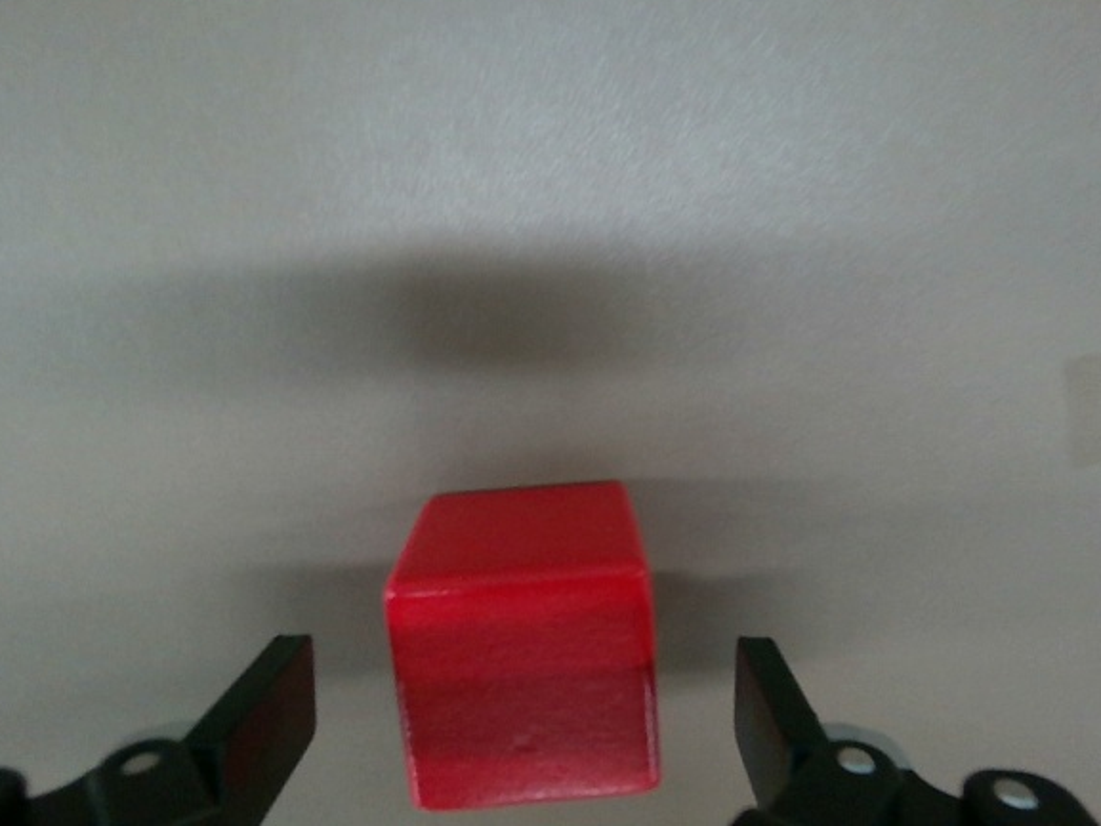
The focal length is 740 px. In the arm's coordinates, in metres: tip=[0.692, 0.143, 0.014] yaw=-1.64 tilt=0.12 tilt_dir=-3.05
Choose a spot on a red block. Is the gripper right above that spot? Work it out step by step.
Red block: at (523, 647)
Going straight down, the gripper lands at: (526, 655)
Error right in the picture ~ 0.001 m
Error up in the picture ~ 0.015 m
Picture right, in the arm's axes = (cos(yaw), sin(yaw)) = (cos(-1.64), sin(-1.64)) = (-0.069, -0.998)
Picture up, in the arm's axes = (-sin(yaw), cos(yaw)) = (0.998, -0.069)
Move = error right * picture right + error up * picture up = 0.001 * (-0.069, -0.998) + 0.015 * (0.998, -0.069) = (0.015, -0.002) m
Target = tip + move = (0.692, 0.143) + (0.015, -0.002) = (0.707, 0.141) m
Distance to move = sqrt(0.015**2 + (-0.002)**2) = 0.015 m
Lined up (within 0.02 m)? 0.015 < 0.02, so yes
